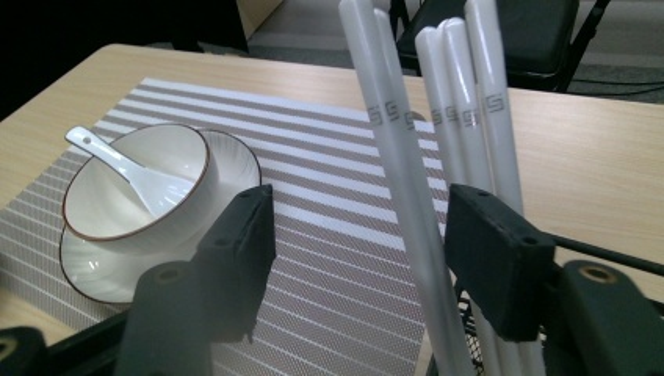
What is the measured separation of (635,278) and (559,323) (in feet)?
0.79

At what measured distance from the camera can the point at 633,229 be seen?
0.26 metres

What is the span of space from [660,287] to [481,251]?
0.25 m

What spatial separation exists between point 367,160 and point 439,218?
0.09 m

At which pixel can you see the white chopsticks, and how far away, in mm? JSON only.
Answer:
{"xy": [453, 149], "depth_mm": 93}

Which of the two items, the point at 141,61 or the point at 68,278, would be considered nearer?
the point at 68,278

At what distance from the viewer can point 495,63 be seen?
0.291ft

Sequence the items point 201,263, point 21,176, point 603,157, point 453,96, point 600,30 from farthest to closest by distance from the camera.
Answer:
point 600,30, point 21,176, point 603,157, point 453,96, point 201,263

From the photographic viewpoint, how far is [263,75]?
0.45 metres

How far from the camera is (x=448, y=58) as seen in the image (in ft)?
0.29

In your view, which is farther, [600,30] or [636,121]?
[600,30]

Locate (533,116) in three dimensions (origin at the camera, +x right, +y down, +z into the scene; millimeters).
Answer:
(202, -70, 338)

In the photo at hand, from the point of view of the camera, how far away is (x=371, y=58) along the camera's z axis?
0.261 feet

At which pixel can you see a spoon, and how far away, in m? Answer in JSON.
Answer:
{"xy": [129, 168], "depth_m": 0.285}

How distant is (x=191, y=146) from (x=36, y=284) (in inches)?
7.54

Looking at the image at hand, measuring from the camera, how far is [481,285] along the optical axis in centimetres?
7.8

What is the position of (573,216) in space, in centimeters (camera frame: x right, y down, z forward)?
(19.3, 2.4, 26.8)

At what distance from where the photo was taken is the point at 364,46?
0.08 meters

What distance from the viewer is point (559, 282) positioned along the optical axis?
65 millimetres
